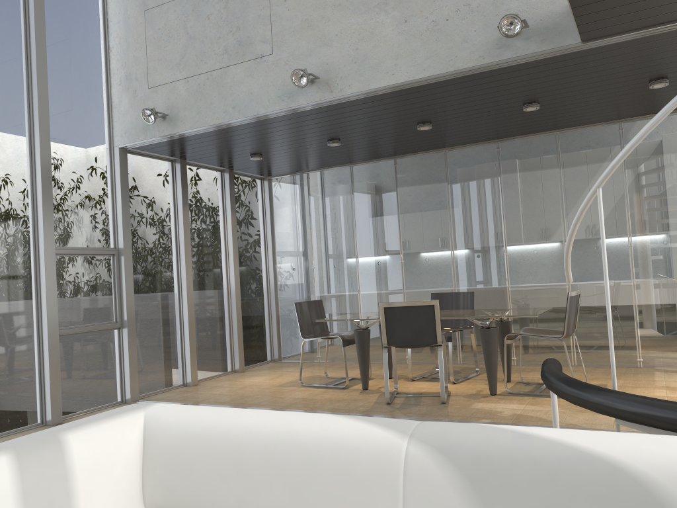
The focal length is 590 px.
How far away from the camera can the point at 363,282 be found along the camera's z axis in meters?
7.91

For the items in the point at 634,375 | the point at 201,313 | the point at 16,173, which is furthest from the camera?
the point at 201,313

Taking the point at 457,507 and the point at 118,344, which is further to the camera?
the point at 118,344

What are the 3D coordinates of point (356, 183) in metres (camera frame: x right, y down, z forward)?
(0.25, -0.96, 7.97)

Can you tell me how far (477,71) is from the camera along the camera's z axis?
450cm

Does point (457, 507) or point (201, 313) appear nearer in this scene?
point (457, 507)

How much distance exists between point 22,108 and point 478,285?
206 inches

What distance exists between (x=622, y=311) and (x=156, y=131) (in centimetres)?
531

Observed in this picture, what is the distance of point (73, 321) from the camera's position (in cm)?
569

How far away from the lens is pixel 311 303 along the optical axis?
683cm

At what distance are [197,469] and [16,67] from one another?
4799 mm

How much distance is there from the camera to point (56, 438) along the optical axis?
77.3 inches

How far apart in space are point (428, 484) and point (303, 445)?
43 cm

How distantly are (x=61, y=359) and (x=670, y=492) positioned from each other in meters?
5.39

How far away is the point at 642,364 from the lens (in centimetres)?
630

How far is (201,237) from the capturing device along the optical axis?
740 cm

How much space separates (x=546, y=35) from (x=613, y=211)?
2959mm

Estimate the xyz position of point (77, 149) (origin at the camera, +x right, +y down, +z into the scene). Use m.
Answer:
(-2.61, -1.04, 5.86)

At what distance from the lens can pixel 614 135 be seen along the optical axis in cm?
645

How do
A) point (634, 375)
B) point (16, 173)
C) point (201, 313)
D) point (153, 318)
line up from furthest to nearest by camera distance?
point (201, 313) > point (153, 318) > point (634, 375) > point (16, 173)

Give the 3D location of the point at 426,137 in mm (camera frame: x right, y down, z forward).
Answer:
(993, -1323, 6645)

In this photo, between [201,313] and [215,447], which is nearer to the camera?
[215,447]

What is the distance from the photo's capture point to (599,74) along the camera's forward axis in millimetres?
4781
